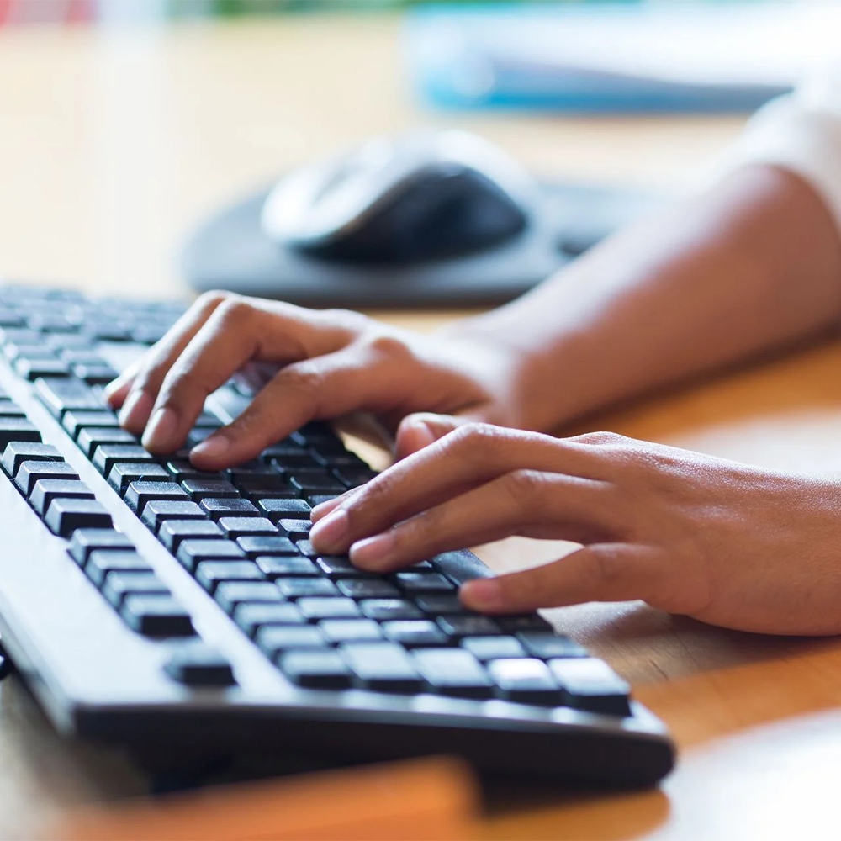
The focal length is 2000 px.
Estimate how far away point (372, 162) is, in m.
0.757
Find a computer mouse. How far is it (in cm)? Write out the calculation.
Pixel: (402, 200)
Endpoints: (263, 215), (536, 187)
Size in pixels = √((536 - 263)² + (215 - 187)²) = 274 px
Physical size ≈ 10.3 cm
Depth = focal length · physical size / size in pixels = 2000 · 10.3 / 274 = 75.2 cm
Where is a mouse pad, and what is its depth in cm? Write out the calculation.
Pixel: (407, 283)
Endpoints: (185, 277), (663, 199)
Size in pixels = √((663 - 185)² + (277 - 199)²) = 484 px
Physical size ≈ 18.0 cm
Depth = focal length · physical size / size in pixels = 2000 · 18.0 / 484 = 74.4 cm
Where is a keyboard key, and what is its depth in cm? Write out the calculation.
Pixel: (592, 685)
Endpoints: (549, 661), (630, 707)
Size in pixels = √((630 - 549)² + (707 - 661)²) = 93 px
Physical size ≈ 2.0 cm
Depth = focal length · physical size / size in pixels = 2000 · 2.0 / 93 = 43.0 cm
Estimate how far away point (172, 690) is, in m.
0.402
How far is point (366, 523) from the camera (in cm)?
47.5
